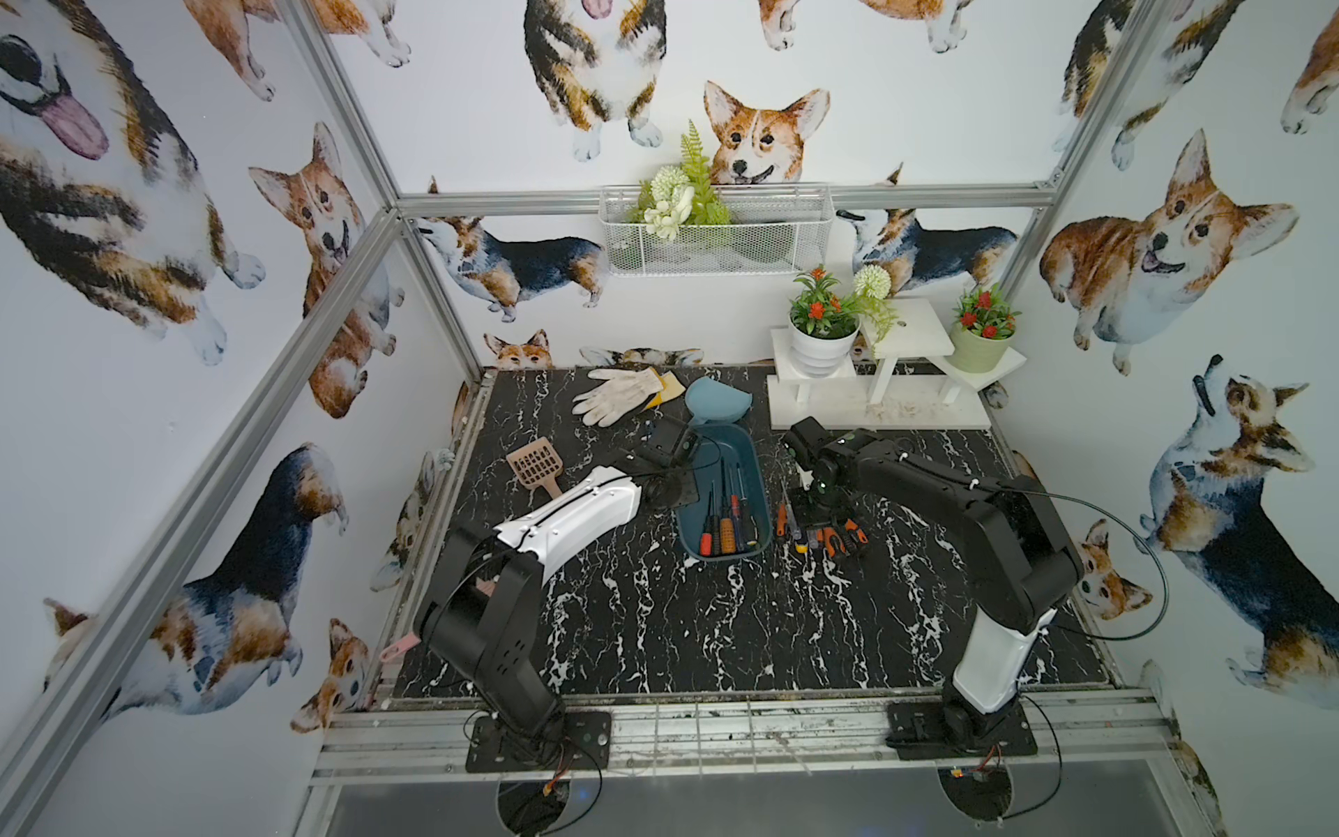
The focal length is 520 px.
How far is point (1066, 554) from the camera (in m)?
0.514
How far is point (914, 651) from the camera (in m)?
0.833
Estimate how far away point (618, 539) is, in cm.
96.4
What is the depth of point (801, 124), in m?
0.874
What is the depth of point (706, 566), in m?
0.927
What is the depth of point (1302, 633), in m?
0.588
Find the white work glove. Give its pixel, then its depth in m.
(620, 392), 1.170 m
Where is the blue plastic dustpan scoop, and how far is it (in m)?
(708, 401), 1.178 m
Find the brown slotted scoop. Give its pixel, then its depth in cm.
(538, 463), 107.2 cm
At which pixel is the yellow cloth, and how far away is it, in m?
(671, 388), 1.189 m
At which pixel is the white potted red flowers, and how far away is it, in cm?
(822, 323), 88.9 cm
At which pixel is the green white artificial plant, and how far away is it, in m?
(672, 197), 0.812 m
